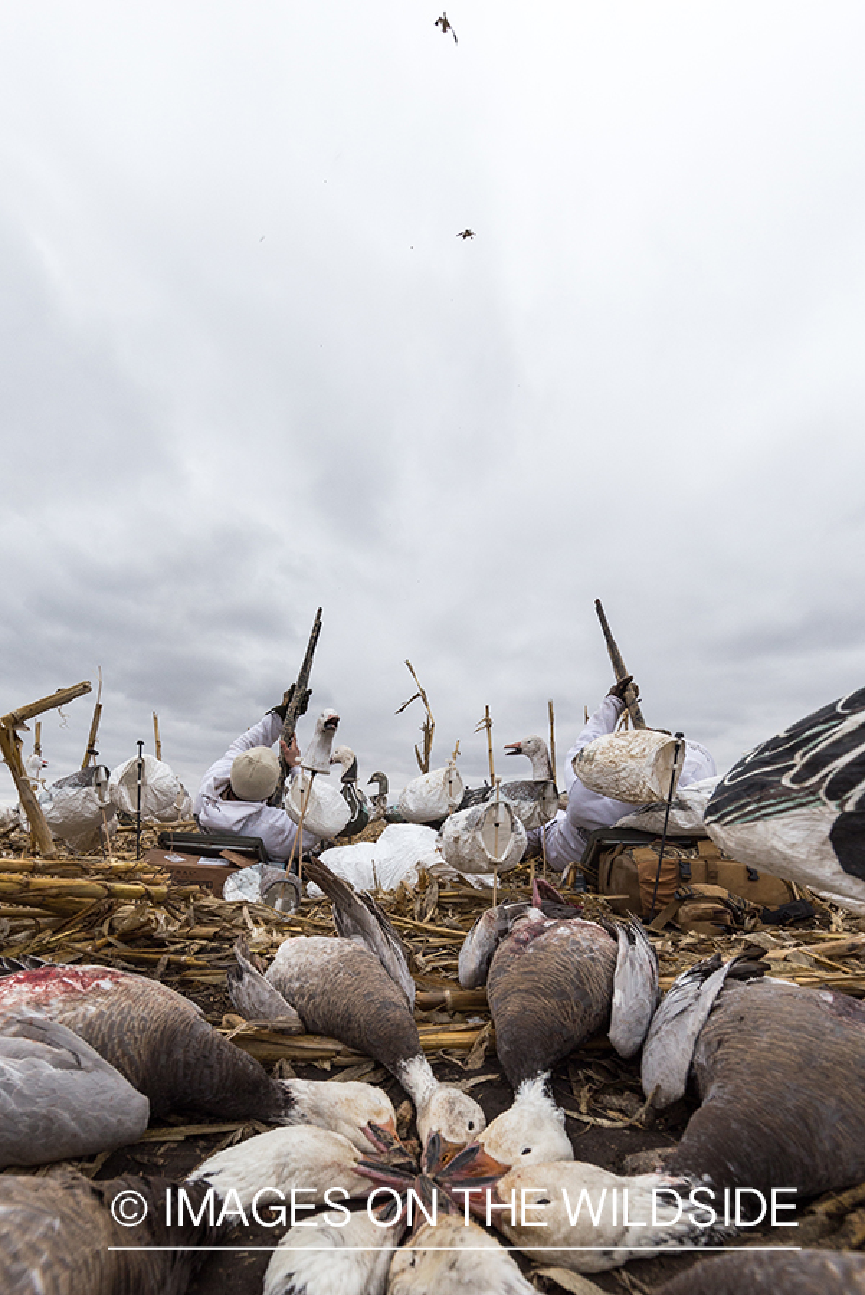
Quick one: depth of the shotgun @ column 295, row 707?
[A] 73.9 inches [B] 176.3 inches [C] 47.8 inches [D] 114.1 inches
-> [D] 114.1 inches
How far does the dead snow goose @ column 596, row 1213 lie from the point of view of this shot?
[A] 51.1 inches [B] 95.4 inches [C] 27.4 inches [D] 178.2 inches
-> [C] 27.4 inches
nearer the camera? the spot at pixel column 46, row 900 or the spot at pixel column 243, row 1102
[A] the spot at pixel column 46, row 900 [B] the spot at pixel column 243, row 1102
-> [B] the spot at pixel column 243, row 1102
What's the camera's distance to the spot at pixel column 842, row 845?
[A] 27.3 inches [B] 13.7 inches [C] 6.8 inches [D] 54.5 inches
-> [A] 27.3 inches
I'd like the distance from the camera to the spot at pixel column 518, row 1030.
[A] 20.5 inches [B] 36.9 inches [C] 119.6 inches [D] 66.5 inches
-> [B] 36.9 inches
Kindly provide the distance between the shotgun @ column 295, row 707 and the dead snow goose @ column 596, row 1213.
[A] 50.9 inches [B] 92.0 inches [C] 28.1 inches [D] 15.6 inches
-> [B] 92.0 inches
